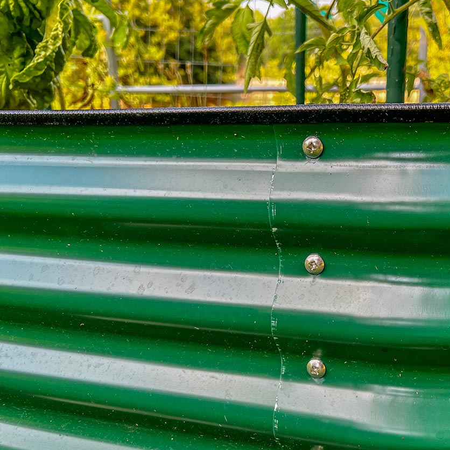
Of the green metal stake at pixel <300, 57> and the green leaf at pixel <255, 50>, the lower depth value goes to the green leaf.
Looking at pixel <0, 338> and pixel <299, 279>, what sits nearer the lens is pixel <299, 279>.
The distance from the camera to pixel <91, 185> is 64.8 cm.
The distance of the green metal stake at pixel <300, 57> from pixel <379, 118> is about 38.8 cm.
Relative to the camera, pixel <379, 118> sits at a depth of 56.7 cm.
